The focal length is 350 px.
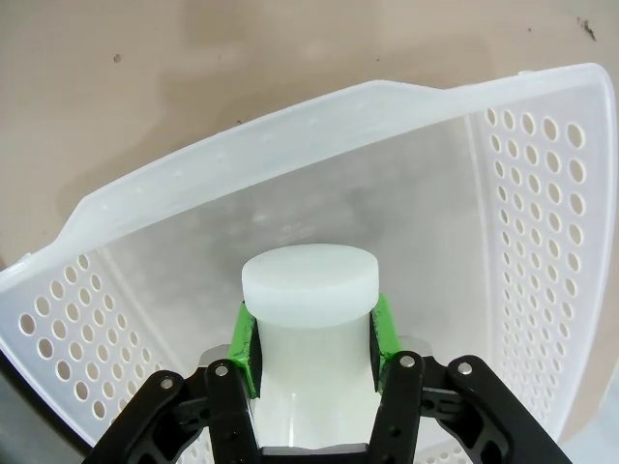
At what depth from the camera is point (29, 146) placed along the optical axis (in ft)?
0.41

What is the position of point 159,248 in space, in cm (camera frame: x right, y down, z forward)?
(-7.1, 0.4, 15.4)

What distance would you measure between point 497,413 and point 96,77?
0.610 feet

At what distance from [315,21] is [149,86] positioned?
7.2cm

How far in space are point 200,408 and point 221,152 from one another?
0.246ft

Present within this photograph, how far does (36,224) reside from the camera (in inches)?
5.60

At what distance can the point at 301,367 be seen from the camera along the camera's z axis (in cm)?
12.5

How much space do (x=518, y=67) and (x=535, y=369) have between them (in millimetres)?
158

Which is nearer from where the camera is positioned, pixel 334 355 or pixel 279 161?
pixel 279 161

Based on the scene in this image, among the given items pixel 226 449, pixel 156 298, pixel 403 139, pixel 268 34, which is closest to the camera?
pixel 226 449

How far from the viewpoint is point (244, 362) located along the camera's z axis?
0.355 ft

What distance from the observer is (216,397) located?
0.09 m

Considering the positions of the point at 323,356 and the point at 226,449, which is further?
the point at 323,356

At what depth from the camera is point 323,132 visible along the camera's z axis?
70mm

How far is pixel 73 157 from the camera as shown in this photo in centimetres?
13.2

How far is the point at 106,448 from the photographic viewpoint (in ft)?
0.22

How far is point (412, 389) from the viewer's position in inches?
3.49

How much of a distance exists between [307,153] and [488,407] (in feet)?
0.26

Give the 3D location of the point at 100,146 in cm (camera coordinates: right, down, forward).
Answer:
(-9.2, -4.1, 13.1)

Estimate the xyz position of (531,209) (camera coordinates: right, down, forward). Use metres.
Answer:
(0.091, -0.013, 0.125)

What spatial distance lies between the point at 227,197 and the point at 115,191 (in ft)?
0.25

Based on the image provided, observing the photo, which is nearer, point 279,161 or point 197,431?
point 279,161

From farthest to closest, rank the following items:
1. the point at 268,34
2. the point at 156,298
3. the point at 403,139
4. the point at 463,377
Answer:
the point at 156,298 > the point at 403,139 > the point at 268,34 > the point at 463,377
